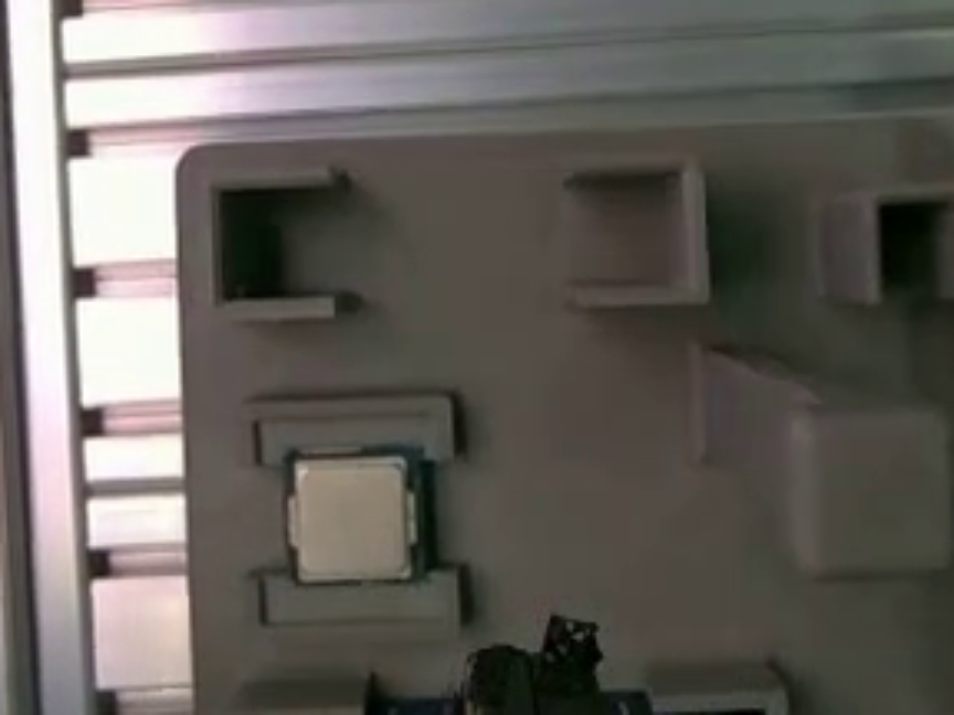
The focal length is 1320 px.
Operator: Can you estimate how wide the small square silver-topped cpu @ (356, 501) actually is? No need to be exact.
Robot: 3cm
